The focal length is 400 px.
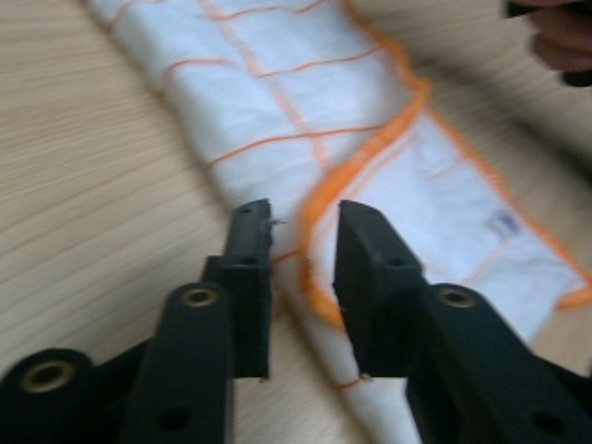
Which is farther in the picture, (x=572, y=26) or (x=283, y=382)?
(x=572, y=26)

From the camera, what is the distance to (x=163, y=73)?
0.156 meters

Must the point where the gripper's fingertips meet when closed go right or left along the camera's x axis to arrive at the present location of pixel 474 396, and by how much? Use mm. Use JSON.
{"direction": "right", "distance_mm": 22}

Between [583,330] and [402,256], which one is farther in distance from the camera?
[583,330]

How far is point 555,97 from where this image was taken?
0.321m

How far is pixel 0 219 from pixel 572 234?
267 mm

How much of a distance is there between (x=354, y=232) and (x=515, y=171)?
0.630 ft

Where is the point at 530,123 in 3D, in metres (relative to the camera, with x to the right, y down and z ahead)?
(0.158, -0.067, 0.282)

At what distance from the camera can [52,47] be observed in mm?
160

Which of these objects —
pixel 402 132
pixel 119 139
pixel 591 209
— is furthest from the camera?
pixel 591 209

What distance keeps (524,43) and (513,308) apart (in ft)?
0.948

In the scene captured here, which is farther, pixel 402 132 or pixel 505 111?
pixel 505 111

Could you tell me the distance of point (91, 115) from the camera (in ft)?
0.492

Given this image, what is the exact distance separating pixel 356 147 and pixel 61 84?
125 millimetres

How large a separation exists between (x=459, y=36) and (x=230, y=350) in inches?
13.14

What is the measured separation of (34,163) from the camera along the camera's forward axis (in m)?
0.131

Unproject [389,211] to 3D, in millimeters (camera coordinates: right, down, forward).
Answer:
(39, -4, 173)

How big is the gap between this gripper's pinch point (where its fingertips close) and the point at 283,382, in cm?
4.4

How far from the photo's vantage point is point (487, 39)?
334 mm

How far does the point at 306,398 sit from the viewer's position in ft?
0.411

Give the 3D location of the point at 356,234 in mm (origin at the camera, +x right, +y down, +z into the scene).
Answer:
(13, 3, 89)

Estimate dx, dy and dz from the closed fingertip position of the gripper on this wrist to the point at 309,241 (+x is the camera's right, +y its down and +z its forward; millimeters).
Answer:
(3, -1, 25)

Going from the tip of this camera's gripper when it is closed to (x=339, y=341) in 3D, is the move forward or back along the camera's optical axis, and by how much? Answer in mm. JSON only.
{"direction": "forward", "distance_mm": 18}

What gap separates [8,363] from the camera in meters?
0.099

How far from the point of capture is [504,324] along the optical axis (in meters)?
0.066

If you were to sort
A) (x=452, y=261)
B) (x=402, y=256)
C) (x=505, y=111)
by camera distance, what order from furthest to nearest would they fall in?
(x=505, y=111) > (x=452, y=261) > (x=402, y=256)

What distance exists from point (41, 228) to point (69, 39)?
9.5cm
